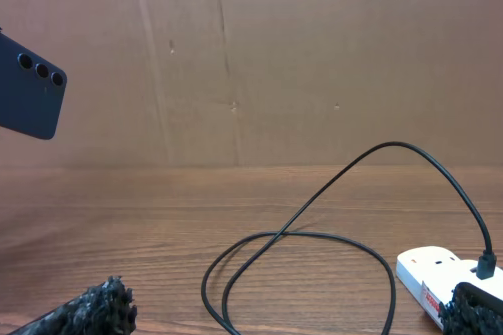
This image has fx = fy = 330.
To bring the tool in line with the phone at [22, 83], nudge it left.
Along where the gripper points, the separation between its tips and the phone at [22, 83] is 22.7 centimeters.
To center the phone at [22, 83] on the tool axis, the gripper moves 24.8 centimeters to the left and 2.9 centimeters up.
